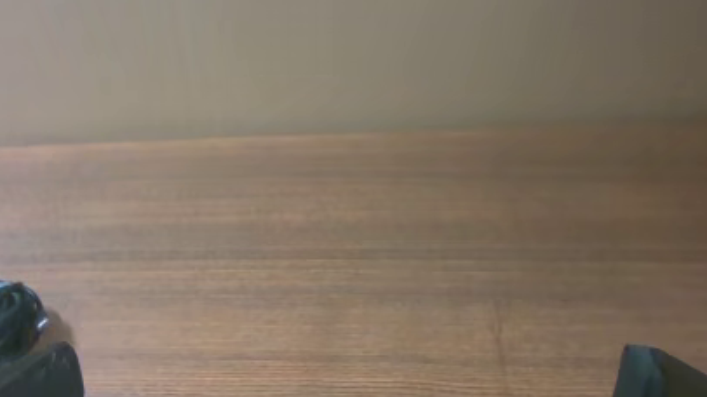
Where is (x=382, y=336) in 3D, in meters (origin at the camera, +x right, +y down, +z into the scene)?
(0.018, 0.085, 0.354)

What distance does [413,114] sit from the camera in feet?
2.047

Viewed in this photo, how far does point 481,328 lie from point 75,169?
1.476ft

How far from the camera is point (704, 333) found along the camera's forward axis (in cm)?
33.7

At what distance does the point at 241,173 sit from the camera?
557 mm

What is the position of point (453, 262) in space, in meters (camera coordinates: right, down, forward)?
(0.073, 0.045, 0.413)

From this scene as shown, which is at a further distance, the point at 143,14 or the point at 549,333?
the point at 143,14

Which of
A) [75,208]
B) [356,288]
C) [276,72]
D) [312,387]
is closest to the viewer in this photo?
[312,387]

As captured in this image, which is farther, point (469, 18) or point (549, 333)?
point (469, 18)

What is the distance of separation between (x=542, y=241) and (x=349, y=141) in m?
0.246

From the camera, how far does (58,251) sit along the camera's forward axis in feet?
1.508

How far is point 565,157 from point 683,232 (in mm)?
138

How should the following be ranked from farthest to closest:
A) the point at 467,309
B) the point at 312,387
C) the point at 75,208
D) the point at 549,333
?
the point at 75,208
the point at 467,309
the point at 549,333
the point at 312,387

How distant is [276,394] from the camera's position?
321 mm

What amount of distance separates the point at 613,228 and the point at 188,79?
17.78 inches

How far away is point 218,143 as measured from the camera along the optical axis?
0.619 metres

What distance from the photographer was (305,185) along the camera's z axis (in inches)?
20.76

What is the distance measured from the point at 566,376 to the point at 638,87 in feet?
1.308

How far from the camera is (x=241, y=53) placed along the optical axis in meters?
0.600

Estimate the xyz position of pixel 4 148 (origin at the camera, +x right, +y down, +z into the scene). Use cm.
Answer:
(-40.5, -5.8, 65.0)

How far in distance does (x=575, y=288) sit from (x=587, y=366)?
69 millimetres

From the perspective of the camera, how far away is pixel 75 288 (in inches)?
16.41
